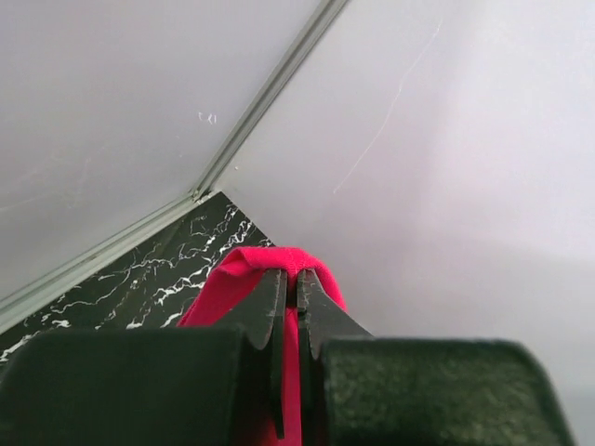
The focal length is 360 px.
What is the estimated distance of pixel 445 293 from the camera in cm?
78.8

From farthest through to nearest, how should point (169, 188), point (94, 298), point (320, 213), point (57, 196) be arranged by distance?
point (320, 213) → point (169, 188) → point (94, 298) → point (57, 196)

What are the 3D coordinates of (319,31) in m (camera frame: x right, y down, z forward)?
(0.036, -0.344, 0.634)

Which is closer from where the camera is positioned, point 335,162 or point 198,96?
point 198,96

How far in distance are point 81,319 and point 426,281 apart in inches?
26.13

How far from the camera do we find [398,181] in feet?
2.352

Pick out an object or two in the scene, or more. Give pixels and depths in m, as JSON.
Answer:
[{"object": "cloth", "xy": [279, 260], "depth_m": 0.140}]

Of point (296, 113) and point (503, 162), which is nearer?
point (503, 162)

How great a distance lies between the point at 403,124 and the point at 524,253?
1.092ft

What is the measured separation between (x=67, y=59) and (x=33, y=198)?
19.1 centimetres

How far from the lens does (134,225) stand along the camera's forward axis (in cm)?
72.3

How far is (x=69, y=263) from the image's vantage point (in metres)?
0.619

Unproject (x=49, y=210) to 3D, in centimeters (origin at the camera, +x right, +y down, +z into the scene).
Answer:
(-31.7, -2.0, 45.6)

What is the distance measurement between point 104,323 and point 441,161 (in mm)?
646

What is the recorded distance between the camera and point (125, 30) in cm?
32.1

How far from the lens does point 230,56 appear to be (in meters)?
0.507

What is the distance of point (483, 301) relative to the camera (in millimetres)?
759

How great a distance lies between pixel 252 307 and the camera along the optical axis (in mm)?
97
